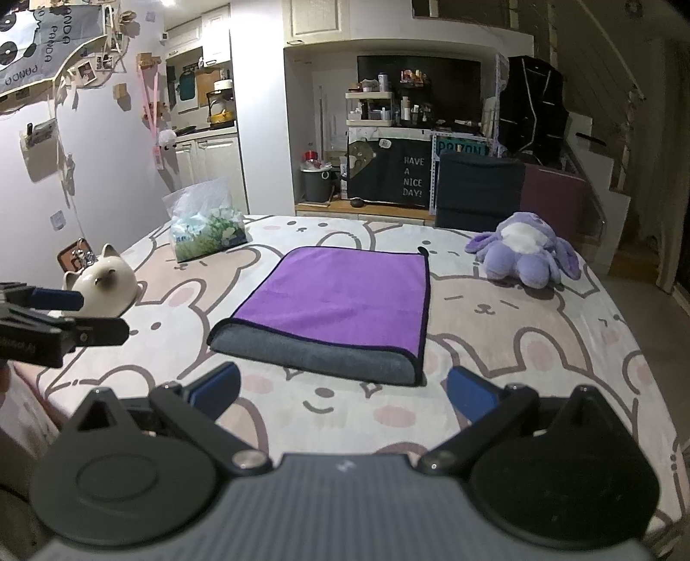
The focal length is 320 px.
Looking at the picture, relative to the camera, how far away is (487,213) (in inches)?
50.24

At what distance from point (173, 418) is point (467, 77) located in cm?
267.3

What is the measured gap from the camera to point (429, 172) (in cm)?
210.1

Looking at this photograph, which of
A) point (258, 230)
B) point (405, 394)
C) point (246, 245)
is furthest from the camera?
point (258, 230)

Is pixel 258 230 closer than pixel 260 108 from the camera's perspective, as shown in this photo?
Yes

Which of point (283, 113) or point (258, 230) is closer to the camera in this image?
point (258, 230)

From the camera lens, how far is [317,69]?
217.7 cm

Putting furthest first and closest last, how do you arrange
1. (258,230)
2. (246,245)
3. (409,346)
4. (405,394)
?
(258,230), (246,245), (409,346), (405,394)

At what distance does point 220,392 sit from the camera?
11.1 cm

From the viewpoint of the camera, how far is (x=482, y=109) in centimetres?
201.8

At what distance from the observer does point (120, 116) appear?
0.858 metres

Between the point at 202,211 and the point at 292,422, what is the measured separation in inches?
21.15

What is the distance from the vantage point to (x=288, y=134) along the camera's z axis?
83.54 inches

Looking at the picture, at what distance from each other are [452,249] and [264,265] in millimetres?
405

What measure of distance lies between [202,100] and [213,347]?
3098mm

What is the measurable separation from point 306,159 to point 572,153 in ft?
6.611

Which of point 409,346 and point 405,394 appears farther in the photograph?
point 409,346

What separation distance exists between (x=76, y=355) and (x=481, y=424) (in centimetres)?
61.9

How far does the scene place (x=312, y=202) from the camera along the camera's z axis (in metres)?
2.461

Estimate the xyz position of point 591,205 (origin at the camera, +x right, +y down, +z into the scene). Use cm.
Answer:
(178.6, -63.6, 175.3)

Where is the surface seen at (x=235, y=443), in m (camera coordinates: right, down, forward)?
(-0.024, 0.033, 0.062)

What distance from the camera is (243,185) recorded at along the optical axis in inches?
97.04

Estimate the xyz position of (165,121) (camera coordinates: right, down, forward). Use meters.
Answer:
(-0.769, -0.737, 1.079)
